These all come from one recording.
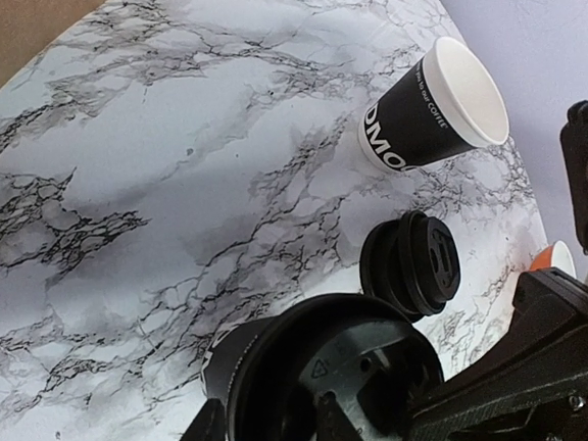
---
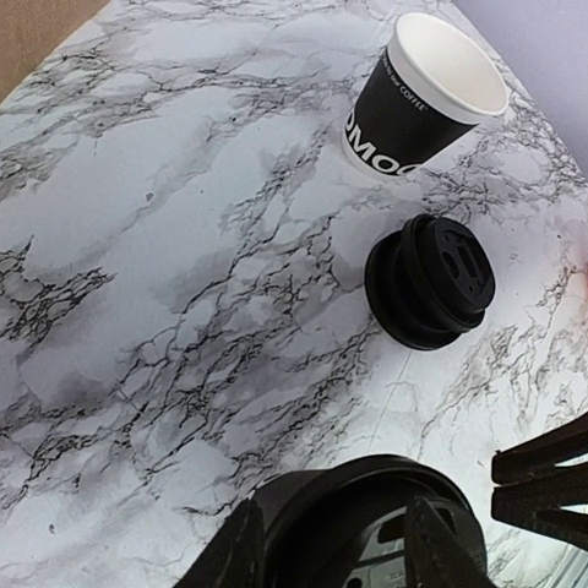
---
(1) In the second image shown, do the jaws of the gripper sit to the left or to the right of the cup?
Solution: Left
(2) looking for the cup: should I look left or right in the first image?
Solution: Right
